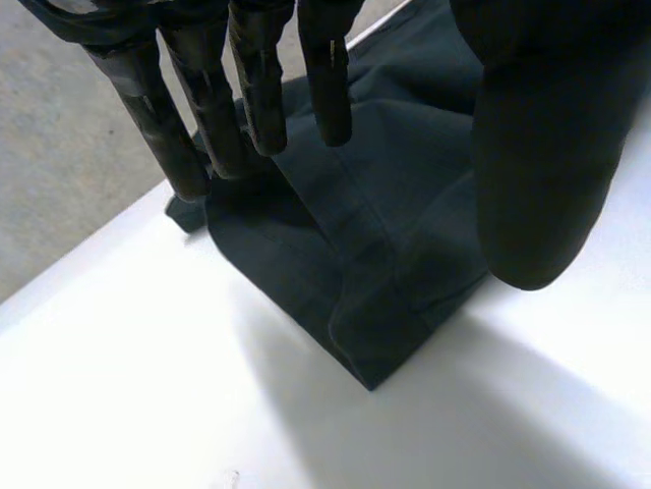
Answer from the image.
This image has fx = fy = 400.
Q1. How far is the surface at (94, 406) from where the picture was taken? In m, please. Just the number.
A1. 0.25

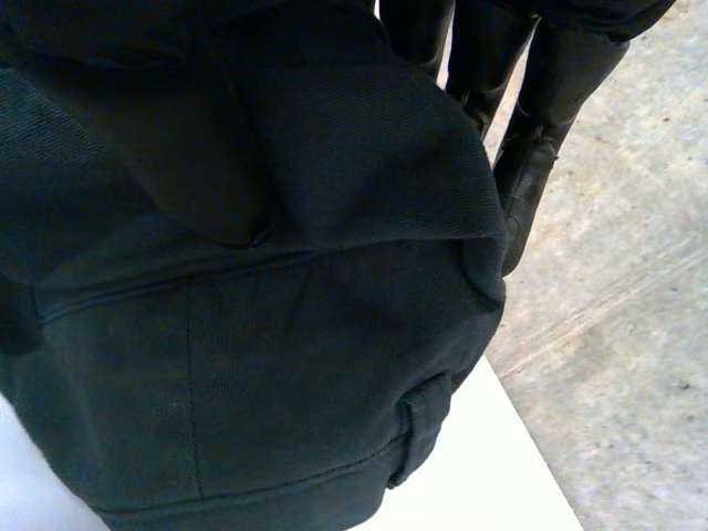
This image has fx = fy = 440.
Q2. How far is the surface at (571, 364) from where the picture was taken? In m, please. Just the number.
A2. 0.47

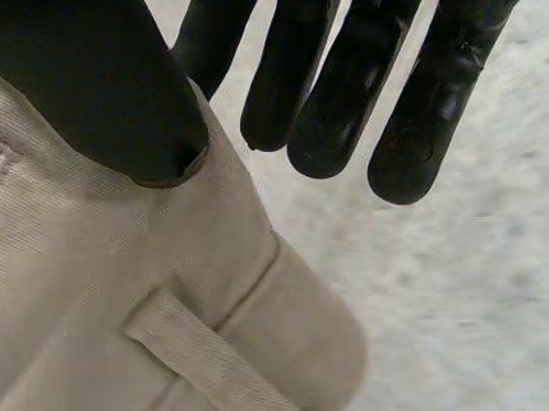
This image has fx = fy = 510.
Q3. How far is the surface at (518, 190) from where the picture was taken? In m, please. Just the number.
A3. 0.50

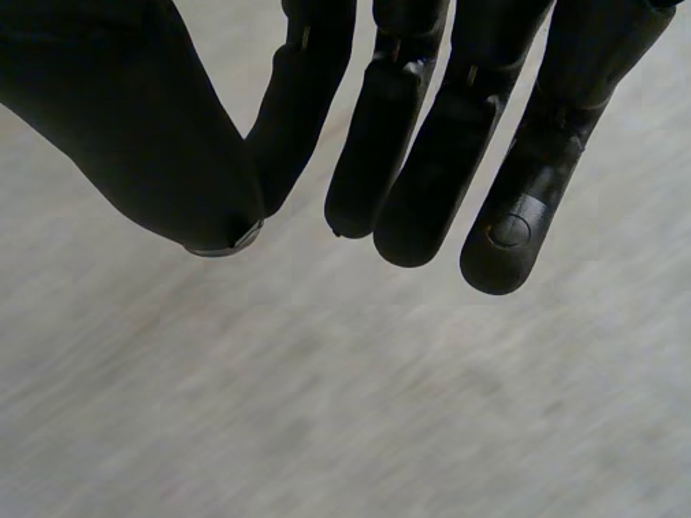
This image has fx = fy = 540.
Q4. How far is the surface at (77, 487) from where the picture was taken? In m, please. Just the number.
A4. 0.48

